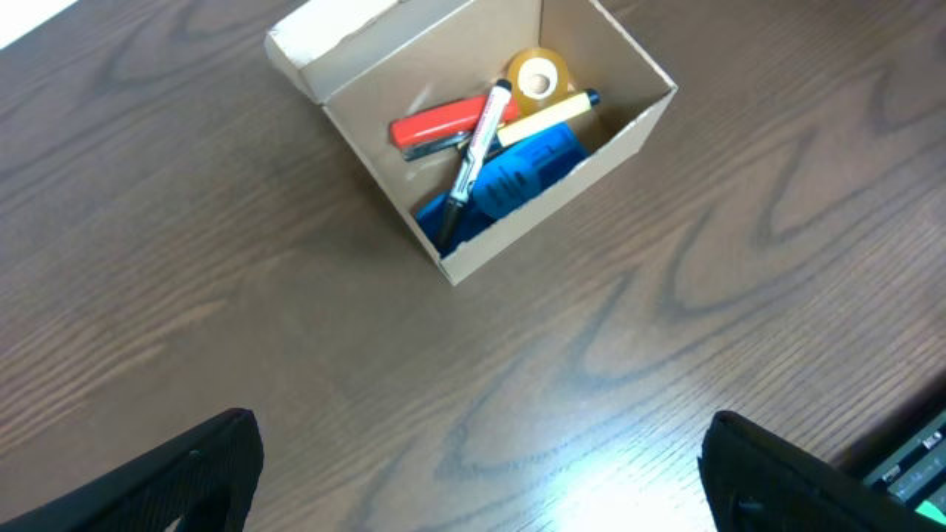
* **end effector approach offset of the tape roll (inches):** 14.2
* **the tape roll lateral position vs fingertips (inches; use signs: + is left):** -2.1
* **Wrist-cam up/down from the tool axis toward the tape roll:** up
